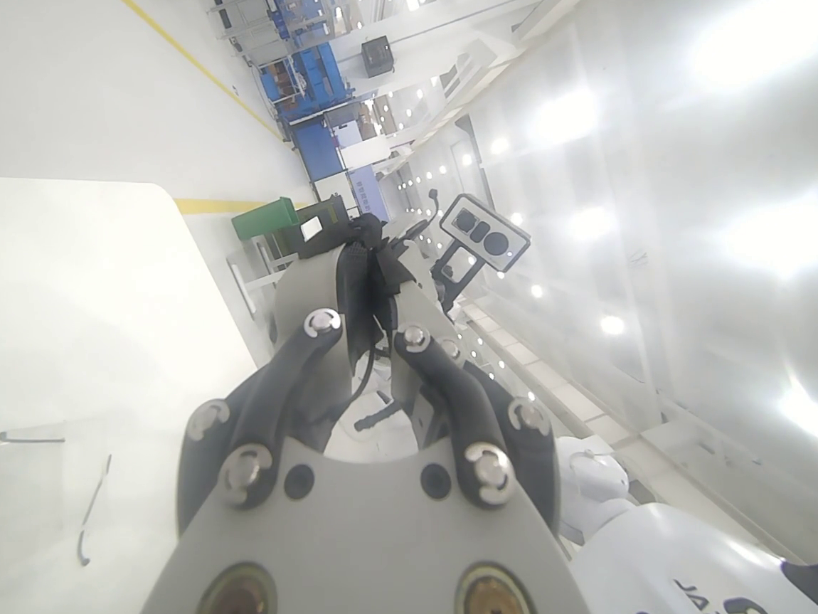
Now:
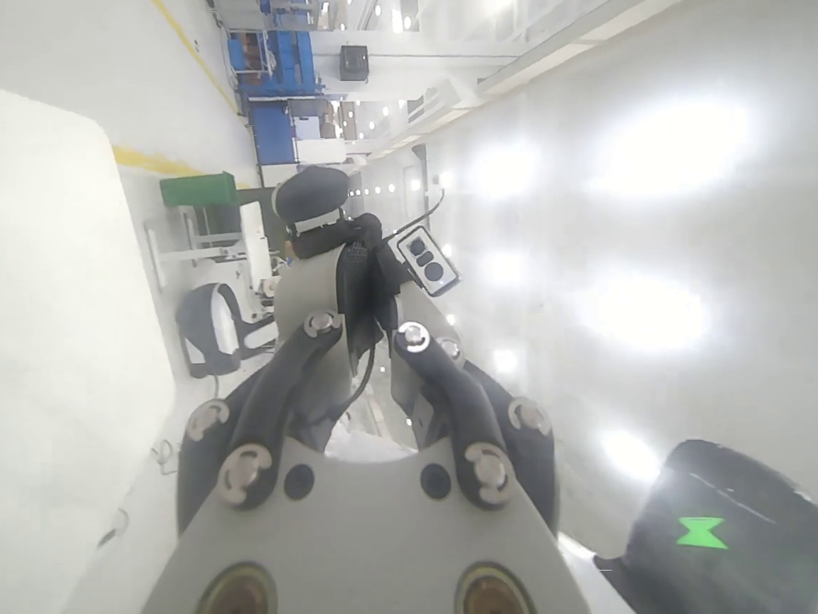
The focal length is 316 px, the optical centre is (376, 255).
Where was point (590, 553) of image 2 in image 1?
[771, 557]
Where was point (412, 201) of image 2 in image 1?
[467, 177]
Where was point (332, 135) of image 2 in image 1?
[373, 134]
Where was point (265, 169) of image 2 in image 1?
[318, 184]
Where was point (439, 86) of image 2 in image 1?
[471, 49]
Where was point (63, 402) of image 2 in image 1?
[178, 435]
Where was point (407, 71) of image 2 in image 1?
[432, 46]
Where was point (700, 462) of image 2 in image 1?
out of view
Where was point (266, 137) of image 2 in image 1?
[312, 154]
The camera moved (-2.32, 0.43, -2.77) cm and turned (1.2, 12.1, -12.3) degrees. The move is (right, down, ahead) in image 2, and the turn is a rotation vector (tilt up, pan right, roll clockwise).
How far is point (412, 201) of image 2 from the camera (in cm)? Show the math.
Same point in image 1: (467, 177)
Lens distortion: small
Without the rotation = (467, 177) rotated by (-1.2, -12.1, 12.3) degrees = (411, 200)
Disparity in x = 411 - 412 = -1 px, too small to triangulate
Estimated depth ≈ 745.8 cm
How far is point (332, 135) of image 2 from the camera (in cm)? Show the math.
Same point in image 1: (373, 134)
Lens distortion: small
Without the rotation = (373, 134) rotated by (-1.2, -12.1, 12.3) degrees = (332, 135)
Disparity in x = 332 - 332 = 0 px, too small to triangulate
Estimated depth ≈ 698.8 cm
